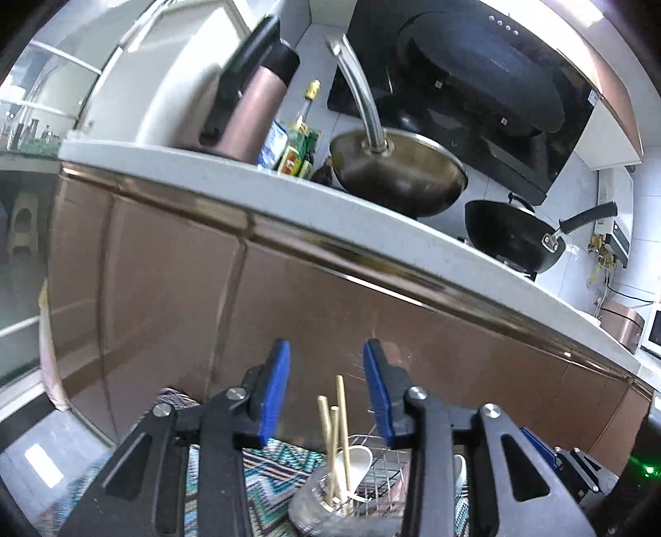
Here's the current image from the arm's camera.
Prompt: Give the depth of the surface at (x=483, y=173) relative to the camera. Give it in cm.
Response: 74 centimetres.

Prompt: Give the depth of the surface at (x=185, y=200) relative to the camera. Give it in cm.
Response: 27 centimetres.

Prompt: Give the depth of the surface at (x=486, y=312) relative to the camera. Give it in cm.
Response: 27 centimetres.

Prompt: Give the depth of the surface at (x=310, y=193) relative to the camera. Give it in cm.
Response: 25 centimetres.

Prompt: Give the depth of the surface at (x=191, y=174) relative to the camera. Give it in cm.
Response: 26 centimetres.

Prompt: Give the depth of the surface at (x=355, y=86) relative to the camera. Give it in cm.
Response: 28 centimetres.

